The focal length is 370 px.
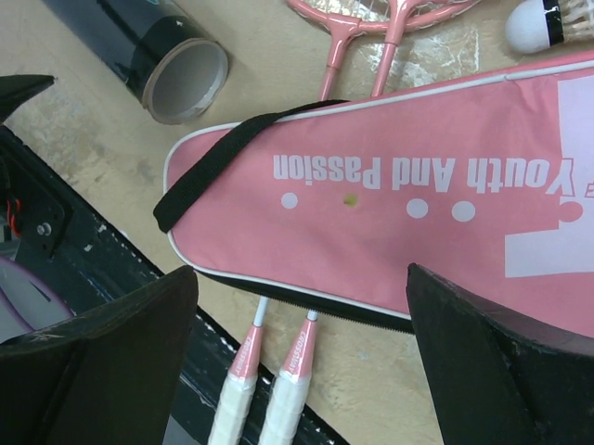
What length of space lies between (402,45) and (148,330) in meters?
0.215

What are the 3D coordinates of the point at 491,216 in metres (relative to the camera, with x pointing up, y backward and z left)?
(0.006, -0.194, -0.100)

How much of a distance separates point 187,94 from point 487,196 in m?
0.214

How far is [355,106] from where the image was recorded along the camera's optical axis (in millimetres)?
205

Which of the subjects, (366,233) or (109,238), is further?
(109,238)

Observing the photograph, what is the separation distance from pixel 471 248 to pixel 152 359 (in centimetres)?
16.9

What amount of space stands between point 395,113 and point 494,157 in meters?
0.056

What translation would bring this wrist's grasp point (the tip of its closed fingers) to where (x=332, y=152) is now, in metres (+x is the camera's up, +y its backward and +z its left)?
(0.062, -0.063, -0.018)

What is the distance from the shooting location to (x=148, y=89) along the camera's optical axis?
22.4 centimetres

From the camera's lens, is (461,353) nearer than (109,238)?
Yes

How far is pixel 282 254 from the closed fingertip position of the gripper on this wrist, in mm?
90

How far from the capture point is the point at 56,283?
0.384 metres

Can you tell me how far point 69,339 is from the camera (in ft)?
0.236

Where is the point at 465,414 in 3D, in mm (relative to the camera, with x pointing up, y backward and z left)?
(-49, -94, -42)

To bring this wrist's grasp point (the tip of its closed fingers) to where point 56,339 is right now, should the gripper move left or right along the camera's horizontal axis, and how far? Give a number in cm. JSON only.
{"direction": "left", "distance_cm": 4.8}

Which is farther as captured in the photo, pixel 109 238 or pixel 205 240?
pixel 109 238

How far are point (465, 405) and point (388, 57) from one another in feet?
0.608

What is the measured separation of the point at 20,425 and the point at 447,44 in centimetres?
24.9

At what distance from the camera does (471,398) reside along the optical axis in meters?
0.091

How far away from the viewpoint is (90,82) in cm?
32.7

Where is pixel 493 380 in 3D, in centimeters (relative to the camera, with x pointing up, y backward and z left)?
(-3.4, -8.1, -4.2)

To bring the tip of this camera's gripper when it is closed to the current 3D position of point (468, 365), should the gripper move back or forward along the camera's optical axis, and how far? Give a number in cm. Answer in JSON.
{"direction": "back", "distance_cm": 5.7}

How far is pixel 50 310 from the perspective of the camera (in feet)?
1.302

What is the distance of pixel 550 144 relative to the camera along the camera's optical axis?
180 mm

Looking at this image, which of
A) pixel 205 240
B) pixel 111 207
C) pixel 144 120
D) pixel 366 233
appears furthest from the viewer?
pixel 111 207

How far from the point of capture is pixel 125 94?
31.4cm

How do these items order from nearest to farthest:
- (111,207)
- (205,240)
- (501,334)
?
(501,334)
(205,240)
(111,207)
